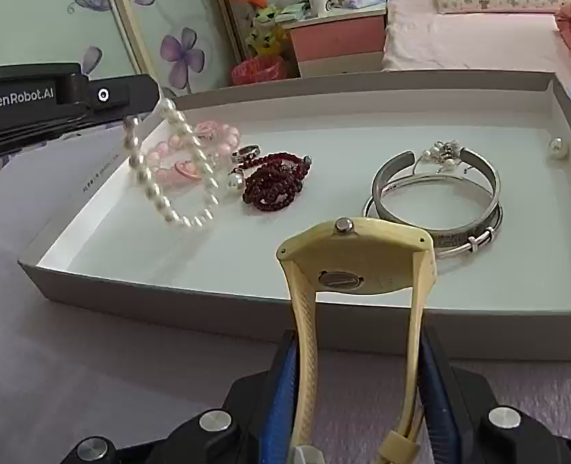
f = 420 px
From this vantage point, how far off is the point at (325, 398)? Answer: approx. 154 mm
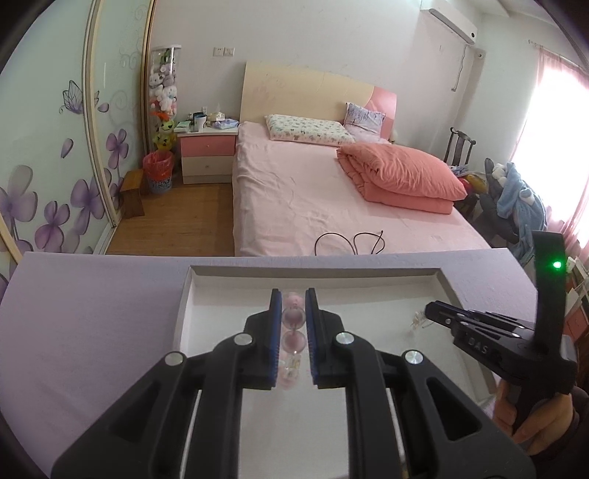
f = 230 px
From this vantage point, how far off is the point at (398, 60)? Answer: approx. 1542 mm
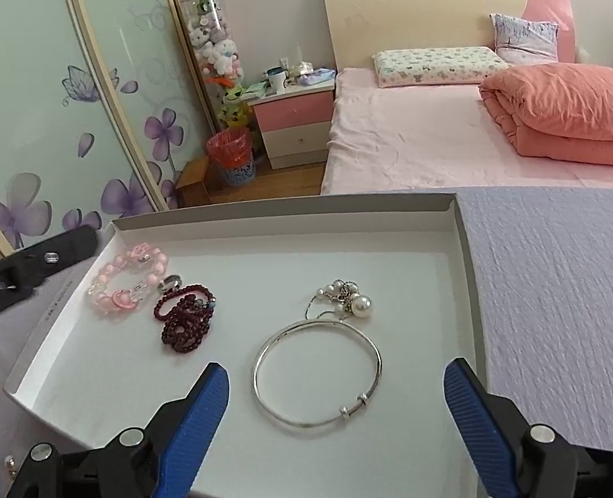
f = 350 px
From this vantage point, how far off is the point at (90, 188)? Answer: approx. 1202 mm
